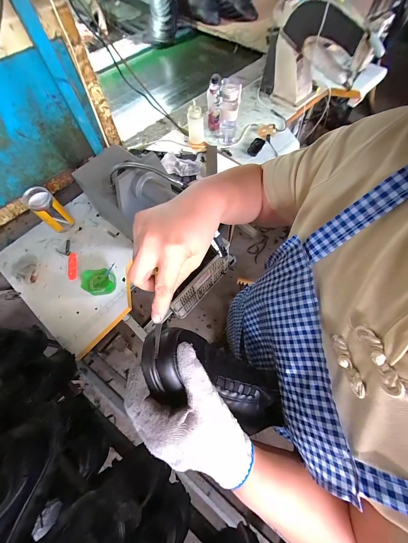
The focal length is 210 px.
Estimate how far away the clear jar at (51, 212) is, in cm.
79.8
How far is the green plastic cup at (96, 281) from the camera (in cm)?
73.4
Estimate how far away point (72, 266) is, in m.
0.795
